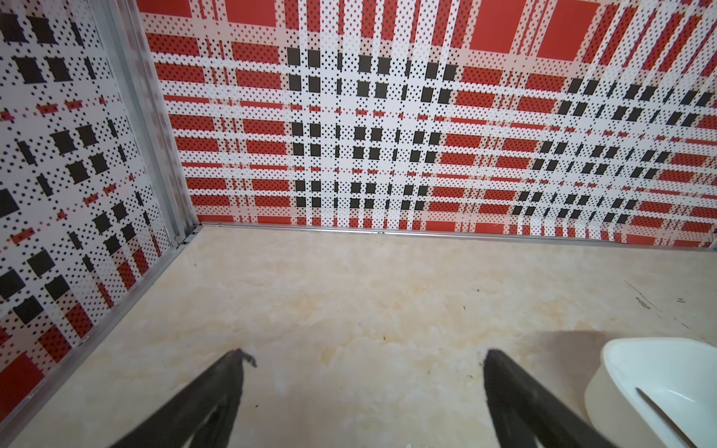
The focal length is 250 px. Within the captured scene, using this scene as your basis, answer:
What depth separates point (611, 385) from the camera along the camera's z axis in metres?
0.219

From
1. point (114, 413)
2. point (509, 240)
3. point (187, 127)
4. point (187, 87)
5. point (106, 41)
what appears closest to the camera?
point (114, 413)

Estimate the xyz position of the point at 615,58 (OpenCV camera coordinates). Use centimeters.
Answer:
(41.1, -24.8, 40.7)

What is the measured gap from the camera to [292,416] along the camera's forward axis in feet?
0.752

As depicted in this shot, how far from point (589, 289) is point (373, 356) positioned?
1.254 ft

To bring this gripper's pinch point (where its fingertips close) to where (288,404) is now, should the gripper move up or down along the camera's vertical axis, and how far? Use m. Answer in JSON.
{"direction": "down", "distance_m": 0.110}

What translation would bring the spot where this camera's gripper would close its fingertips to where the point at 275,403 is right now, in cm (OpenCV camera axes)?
(-8.1, 10.9, 14.3)

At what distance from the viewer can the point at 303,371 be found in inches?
10.34

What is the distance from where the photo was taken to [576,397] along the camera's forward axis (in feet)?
0.866

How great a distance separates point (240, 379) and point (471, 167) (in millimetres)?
496

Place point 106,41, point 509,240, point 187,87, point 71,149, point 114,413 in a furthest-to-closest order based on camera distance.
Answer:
point 509,240 → point 187,87 → point 106,41 → point 71,149 → point 114,413

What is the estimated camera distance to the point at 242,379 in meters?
0.097

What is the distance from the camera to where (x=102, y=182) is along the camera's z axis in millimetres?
329

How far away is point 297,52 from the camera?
371mm

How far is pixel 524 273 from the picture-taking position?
0.429 meters

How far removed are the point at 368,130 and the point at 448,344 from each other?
33.0 centimetres

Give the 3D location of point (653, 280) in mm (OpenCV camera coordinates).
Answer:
(514, 98, 442)

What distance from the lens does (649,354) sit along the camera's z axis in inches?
10.08

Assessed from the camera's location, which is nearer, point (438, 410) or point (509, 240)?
point (438, 410)

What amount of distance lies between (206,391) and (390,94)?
42.4cm

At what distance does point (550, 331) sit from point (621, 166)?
1.328 feet

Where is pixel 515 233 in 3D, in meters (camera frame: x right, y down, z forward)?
(0.345, 0.026, 0.566)

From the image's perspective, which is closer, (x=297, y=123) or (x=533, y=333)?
(x=533, y=333)

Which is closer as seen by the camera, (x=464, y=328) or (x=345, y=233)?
(x=464, y=328)

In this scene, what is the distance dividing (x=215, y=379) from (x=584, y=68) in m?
0.599

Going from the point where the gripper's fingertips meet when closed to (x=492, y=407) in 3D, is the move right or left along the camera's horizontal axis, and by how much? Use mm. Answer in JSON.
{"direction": "right", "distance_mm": 46}

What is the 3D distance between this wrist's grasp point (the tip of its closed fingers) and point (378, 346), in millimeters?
218
